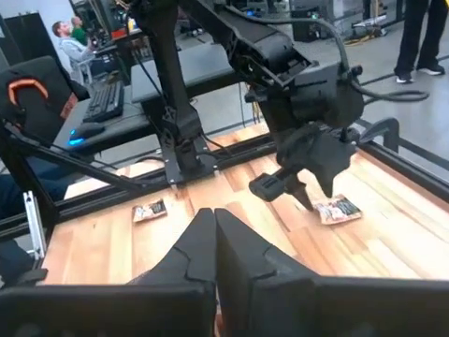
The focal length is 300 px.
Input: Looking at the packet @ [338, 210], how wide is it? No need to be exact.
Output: About 6 cm.
